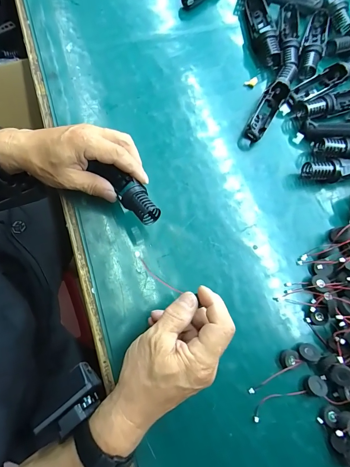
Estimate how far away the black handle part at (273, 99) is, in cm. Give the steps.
Edge pixels: (295, 64), (246, 140)
Actual size ≈ 12.5 cm
Apparent size = sqrt((295 - 246)^2 + (140 - 64)^2) = 90 px
Focal length ≈ 290 px
Depth = focal length * actual size / apparent size = 290 * 12.5 / 90 = 40.3 cm
